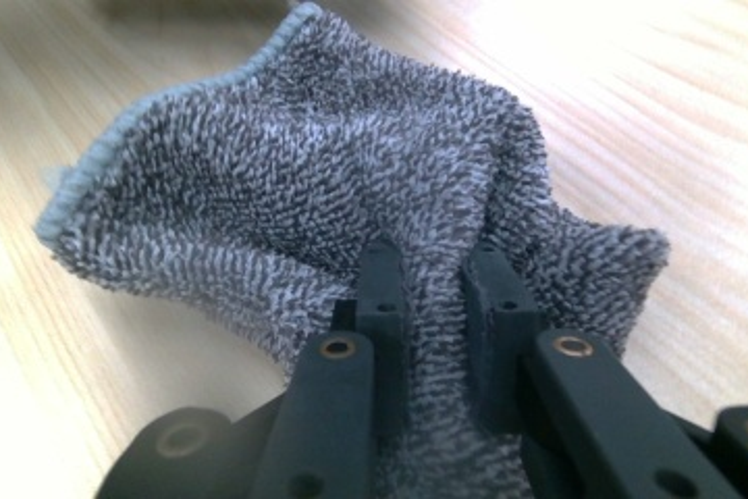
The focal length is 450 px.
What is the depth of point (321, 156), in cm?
10.4
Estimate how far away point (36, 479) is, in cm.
10.5
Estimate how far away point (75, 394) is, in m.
0.11
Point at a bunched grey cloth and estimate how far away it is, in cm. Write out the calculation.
Position in the image: (291, 196)
Opposite edges: (279, 360), (481, 80)
Span in the image = √((481 - 279)² + (360 - 80)²) = 345 px
Actual span ≈ 8.0 cm
Depth = focal length × actual span / span in the image = 450 × 8.0 / 345 = 10.4 cm
